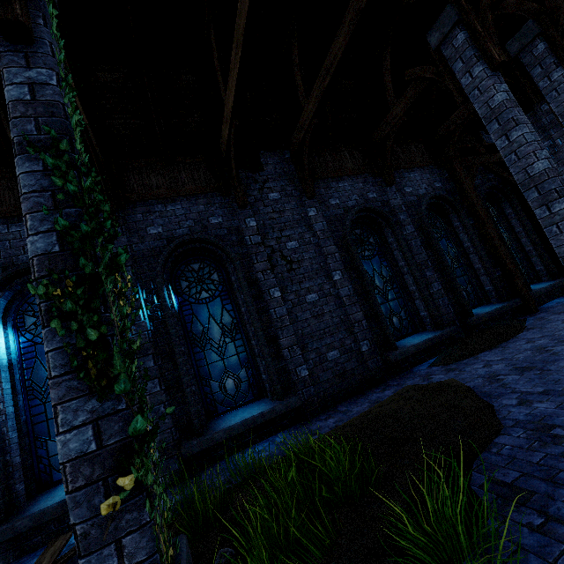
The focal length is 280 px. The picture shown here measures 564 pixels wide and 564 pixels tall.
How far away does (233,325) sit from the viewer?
6.81 m

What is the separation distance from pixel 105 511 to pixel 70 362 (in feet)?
3.46

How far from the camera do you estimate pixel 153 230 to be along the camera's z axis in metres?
6.51

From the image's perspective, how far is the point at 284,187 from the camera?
26.2 feet

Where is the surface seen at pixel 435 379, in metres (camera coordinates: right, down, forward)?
(3.22, 2.04, 5.91)

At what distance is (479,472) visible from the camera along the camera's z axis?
8.87ft

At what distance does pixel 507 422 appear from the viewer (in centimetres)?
339

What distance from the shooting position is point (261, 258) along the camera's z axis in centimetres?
704

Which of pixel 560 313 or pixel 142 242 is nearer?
pixel 142 242

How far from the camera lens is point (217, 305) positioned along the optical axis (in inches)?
269

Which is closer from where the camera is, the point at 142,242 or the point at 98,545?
the point at 98,545

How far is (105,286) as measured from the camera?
233 centimetres

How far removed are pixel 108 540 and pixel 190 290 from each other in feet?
17.0

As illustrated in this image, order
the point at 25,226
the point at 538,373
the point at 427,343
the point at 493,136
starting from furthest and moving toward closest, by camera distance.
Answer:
1. the point at 427,343
2. the point at 493,136
3. the point at 538,373
4. the point at 25,226

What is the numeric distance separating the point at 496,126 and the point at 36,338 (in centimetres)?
1024

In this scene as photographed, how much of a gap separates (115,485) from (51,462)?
4.68 metres

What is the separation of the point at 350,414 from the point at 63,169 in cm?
580

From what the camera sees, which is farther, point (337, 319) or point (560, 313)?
point (560, 313)

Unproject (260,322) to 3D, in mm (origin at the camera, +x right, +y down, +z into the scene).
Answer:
(-507, 941, 6617)

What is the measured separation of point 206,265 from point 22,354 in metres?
3.95

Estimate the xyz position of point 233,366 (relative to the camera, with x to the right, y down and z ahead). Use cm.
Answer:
(-111, 195, 653)

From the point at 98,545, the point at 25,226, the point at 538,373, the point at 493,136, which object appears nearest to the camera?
the point at 98,545

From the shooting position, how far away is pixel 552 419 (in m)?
3.15
